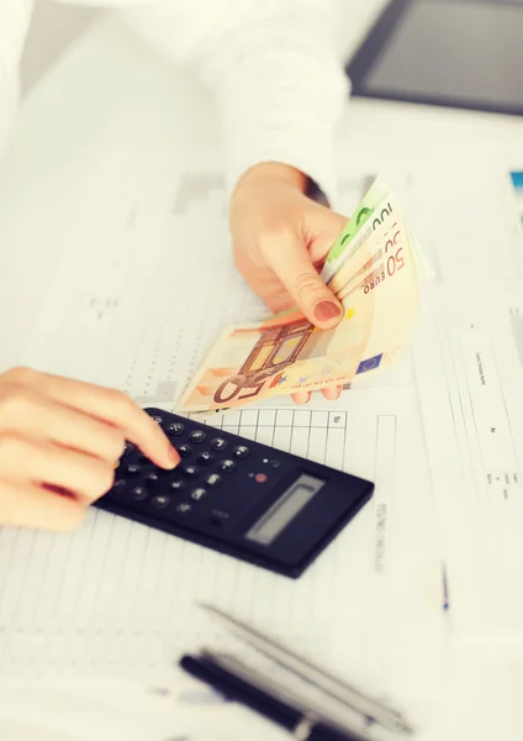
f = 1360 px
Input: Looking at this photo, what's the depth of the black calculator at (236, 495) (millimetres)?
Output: 592
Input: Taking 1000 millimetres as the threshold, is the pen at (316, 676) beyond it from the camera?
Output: nope
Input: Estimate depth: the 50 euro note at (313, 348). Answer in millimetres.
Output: 661
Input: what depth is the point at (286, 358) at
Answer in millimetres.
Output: 661
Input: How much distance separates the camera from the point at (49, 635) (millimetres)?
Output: 560
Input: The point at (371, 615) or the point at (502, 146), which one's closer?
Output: point at (371, 615)
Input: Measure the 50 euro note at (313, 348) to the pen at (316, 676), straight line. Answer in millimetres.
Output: 184
